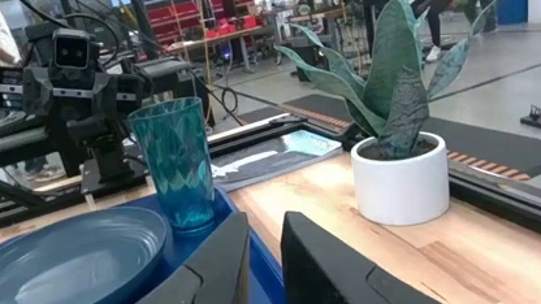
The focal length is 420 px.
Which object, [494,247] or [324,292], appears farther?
[494,247]

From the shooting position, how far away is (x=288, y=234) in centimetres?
9.7

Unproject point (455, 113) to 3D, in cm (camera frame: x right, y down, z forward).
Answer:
(136.3, -28.3, 330.8)

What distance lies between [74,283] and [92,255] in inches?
2.51

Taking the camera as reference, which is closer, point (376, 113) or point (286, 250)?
point (286, 250)

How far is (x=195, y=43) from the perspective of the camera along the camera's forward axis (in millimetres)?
4848

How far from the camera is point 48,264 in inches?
20.21

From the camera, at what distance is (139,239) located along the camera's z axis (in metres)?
0.52

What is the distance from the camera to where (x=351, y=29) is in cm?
511.2

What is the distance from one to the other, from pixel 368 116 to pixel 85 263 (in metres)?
0.38

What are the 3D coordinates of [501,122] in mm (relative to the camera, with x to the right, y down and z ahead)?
(1506, -190, 2954)

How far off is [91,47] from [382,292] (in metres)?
0.58

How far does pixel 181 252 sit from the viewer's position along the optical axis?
48.1cm

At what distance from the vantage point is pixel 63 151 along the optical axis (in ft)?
3.51

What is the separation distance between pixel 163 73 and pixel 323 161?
76.3 centimetres

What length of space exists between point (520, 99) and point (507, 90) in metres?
0.27

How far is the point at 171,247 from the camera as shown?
49.8 cm

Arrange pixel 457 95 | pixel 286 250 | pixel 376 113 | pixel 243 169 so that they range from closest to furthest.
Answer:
pixel 286 250
pixel 376 113
pixel 243 169
pixel 457 95

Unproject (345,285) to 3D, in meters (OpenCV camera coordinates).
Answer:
(0.012, 0.021, 0.069)

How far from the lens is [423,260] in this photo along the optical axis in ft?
1.27

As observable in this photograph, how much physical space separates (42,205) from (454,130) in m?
2.95

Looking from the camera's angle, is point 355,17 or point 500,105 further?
point 355,17

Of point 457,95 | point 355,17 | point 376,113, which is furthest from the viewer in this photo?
point 355,17
